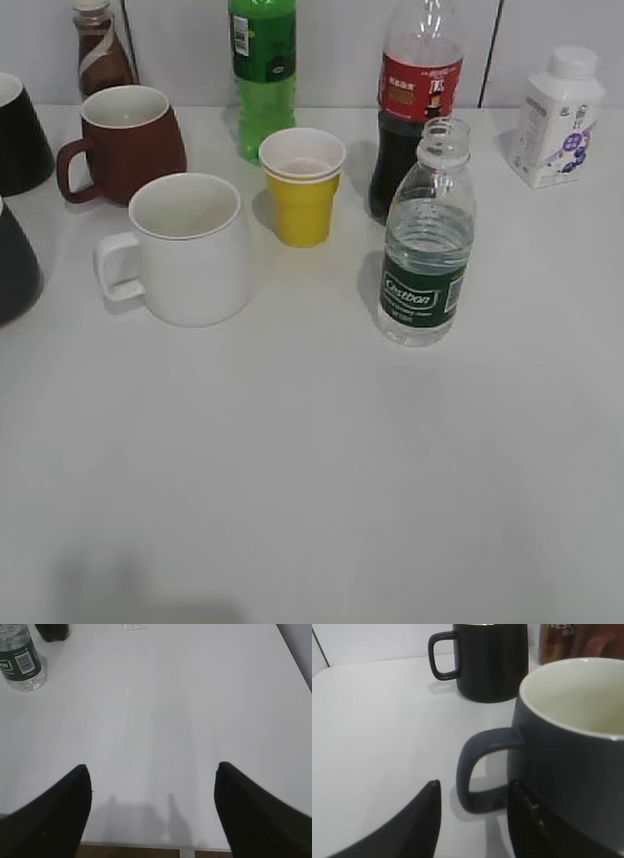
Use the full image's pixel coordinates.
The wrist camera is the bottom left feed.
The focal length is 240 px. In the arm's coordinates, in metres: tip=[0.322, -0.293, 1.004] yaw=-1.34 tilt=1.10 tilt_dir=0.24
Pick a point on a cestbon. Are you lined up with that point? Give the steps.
Cestbon: at (19, 658)
Where the gripper would land, going straight down: (155, 855)
Error right in the image ~ -0.174 m
Error up in the image ~ 0.224 m
Image right, in the arm's axes = (cos(yaw), sin(yaw)) = (cos(-1.34), sin(-1.34)) = (0.229, -0.973)
Image up, in the arm's axes = (-sin(yaw), cos(yaw)) = (0.973, 0.229)
Move = error right * image right + error up * image up = -0.174 * (0.229, -0.973) + 0.224 * (0.973, 0.229) = (0.178, 0.221) m
New position = tip + move = (0.322, -0.293) + (0.178, 0.221) = (0.500, -0.072) m
Distance to move = sqrt(0.178**2 + 0.221**2) = 0.284 m
Lined up (within 0.02 m)? 0.284 >= 0.02, so no
